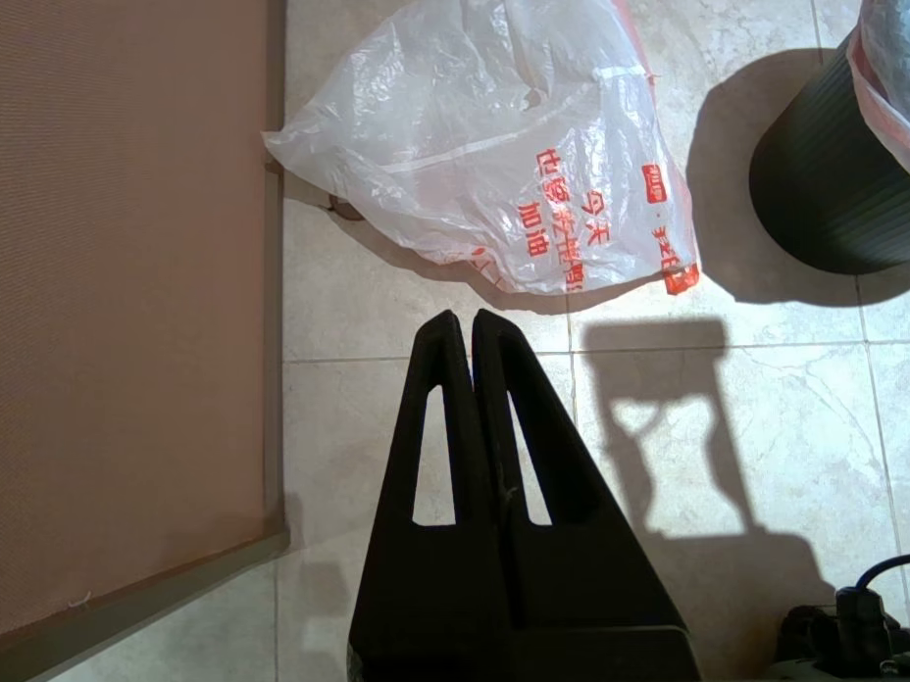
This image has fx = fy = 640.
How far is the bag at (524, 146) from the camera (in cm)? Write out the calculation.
Physical span ≈ 37.7 cm
Edge pixels: (268, 146), (665, 146)
Span in pixels = 665 - 268 = 397 px
Distance from the camera = focal length * physical span / span in pixels = 640 * 37.7 / 397 = 60.8 cm
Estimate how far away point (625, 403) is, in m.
0.658
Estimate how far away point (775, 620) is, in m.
0.615
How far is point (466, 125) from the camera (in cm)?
65.5
